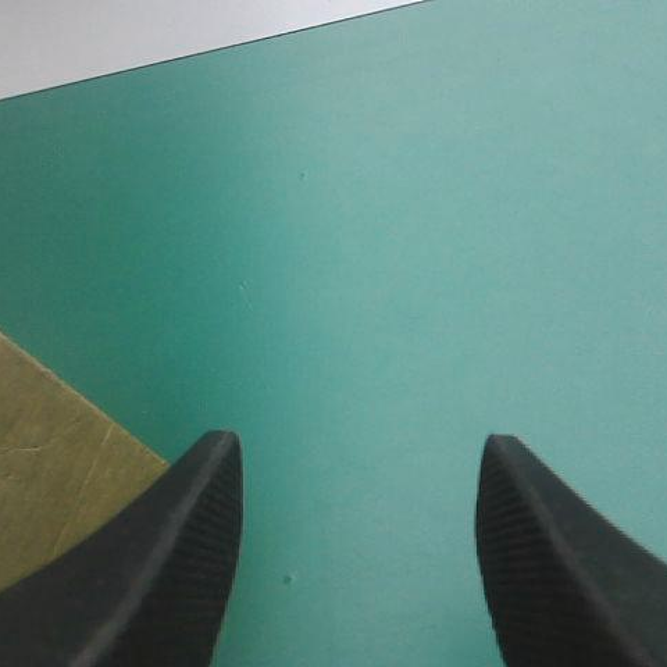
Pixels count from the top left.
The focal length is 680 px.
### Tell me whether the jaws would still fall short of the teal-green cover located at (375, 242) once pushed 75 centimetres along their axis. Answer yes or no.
No

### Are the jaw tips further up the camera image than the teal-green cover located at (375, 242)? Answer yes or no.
No

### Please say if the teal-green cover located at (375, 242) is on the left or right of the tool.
right

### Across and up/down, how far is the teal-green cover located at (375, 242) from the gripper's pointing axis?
1.3 centimetres right, 4.2 centimetres down

